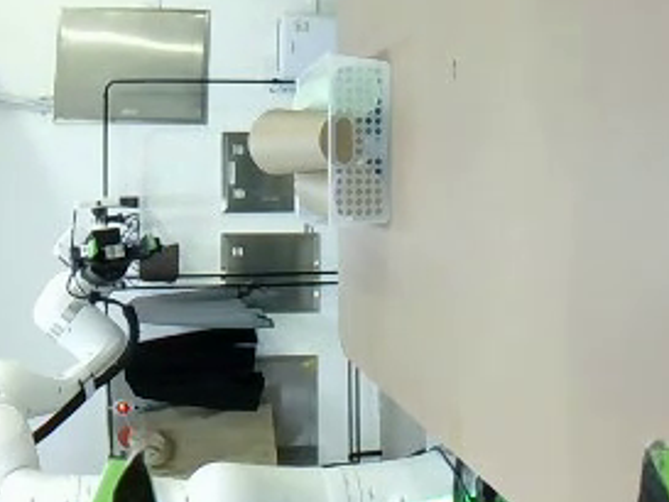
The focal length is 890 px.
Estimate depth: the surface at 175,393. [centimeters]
422.7 cm
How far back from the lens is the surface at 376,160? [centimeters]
106.4 cm
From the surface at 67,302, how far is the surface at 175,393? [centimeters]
284.0 cm
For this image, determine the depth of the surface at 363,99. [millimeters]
1043 mm
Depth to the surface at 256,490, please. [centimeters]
113.6 cm
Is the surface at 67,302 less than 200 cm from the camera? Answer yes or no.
yes
